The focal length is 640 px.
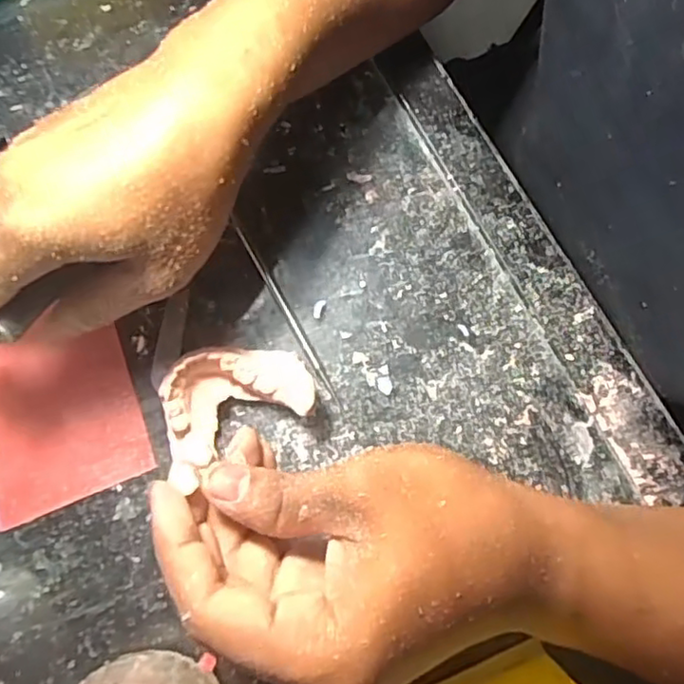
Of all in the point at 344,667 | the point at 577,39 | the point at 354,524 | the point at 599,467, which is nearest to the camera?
the point at 344,667

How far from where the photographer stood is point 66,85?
1.143ft

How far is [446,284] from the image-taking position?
0.340 m

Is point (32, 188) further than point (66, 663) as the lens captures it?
No

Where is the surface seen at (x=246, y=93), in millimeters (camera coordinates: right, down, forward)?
(-38, -100, 240)

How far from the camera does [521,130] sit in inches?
14.35

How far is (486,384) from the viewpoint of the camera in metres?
0.333

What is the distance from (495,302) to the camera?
0.339 metres

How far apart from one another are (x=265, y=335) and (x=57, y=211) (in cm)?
13.1

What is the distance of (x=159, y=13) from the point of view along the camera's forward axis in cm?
35.6

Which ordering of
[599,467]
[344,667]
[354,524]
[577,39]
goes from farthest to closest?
[599,467] > [577,39] > [354,524] > [344,667]

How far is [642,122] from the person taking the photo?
279 millimetres

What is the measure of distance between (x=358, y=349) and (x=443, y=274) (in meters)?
0.061

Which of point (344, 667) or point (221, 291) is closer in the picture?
point (344, 667)

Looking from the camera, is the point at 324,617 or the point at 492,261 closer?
the point at 324,617

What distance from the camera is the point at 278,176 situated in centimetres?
34.3

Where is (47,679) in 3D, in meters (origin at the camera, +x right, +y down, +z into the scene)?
(-0.130, 0.145, 0.309)

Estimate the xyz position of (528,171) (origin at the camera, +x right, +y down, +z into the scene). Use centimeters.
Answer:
(11.1, -10.4, 37.1)

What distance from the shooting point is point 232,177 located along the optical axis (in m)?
0.250

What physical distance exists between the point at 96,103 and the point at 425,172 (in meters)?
0.181

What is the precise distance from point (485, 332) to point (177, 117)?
0.191 meters

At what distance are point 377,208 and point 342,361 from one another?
86mm

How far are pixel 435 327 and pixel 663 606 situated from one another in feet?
0.493
